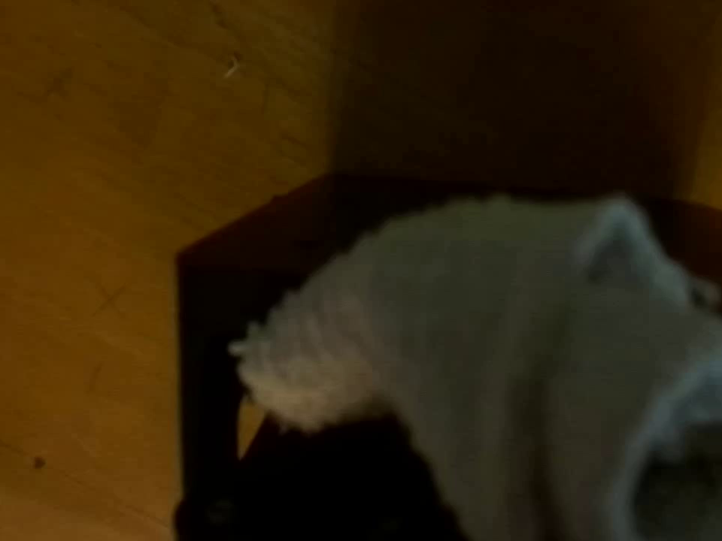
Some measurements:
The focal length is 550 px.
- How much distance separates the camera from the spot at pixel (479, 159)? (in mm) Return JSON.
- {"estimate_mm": 201}
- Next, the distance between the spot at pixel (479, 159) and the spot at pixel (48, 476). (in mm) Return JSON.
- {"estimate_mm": 243}
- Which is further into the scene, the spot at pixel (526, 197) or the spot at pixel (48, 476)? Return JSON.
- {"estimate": "spot at pixel (48, 476)"}
